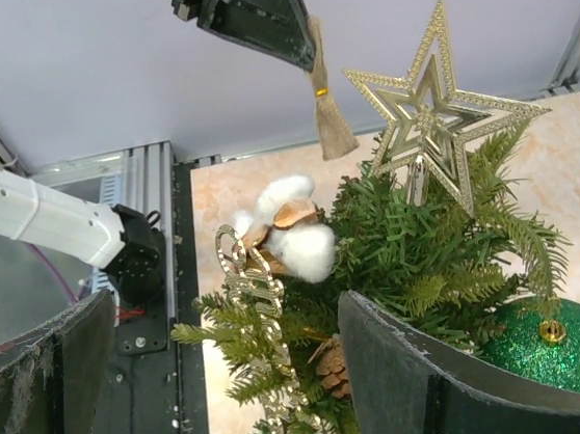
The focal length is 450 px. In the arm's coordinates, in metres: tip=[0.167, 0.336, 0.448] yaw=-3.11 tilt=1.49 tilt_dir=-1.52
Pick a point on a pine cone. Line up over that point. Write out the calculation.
Pine cone: pixel (330, 365)
Going straight down, the gripper lands at: (257, 396)
Offset right in the image ≈ 0.041 m
Offset up in the image ≈ 0.017 m
Image right, in the arm's axes = (cos(yaw), sin(yaw)) = (cos(-3.11), sin(-3.11)) = (-1.000, -0.032)
Image up, in the arm's axes = (-sin(yaw), cos(yaw)) = (0.032, -1.000)
Move = offset right * image right + offset up * image up = 0.041 * (-1.000, -0.032) + 0.017 * (0.032, -1.000) = (-0.040, -0.018) m
New position = tip + move = (0.167, 0.336) + (-0.040, -0.018) = (0.127, 0.318) m
Distance to move = sqrt((-0.040)^2 + (-0.018)^2) = 0.044 m
Already lined up (within 0.02 m)? 0.044 >= 0.02, so no
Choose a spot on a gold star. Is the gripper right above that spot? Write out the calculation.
Gold star: pixel (430, 111)
Going straight down, the gripper lands at: (257, 396)
Offset right in the image ≈ 0.090 m
Offset up in the image ≈ 0.094 m
Image right, in the arm's axes = (cos(yaw), sin(yaw)) = (cos(-3.11), sin(-3.11)) = (-1.000, -0.032)
Image up, in the arm's axes = (-sin(yaw), cos(yaw)) = (0.032, -1.000)
Move = offset right * image right + offset up * image up = 0.090 * (-1.000, -0.032) + 0.094 * (0.032, -1.000) = (-0.087, -0.097) m
New position = tip + move = (0.167, 0.336) + (-0.087, -0.097) = (0.080, 0.239) m
Distance to move = sqrt((-0.087)^2 + (-0.097)^2) = 0.130 m
Lined up (within 0.02 m)? 0.130 >= 0.02, so no
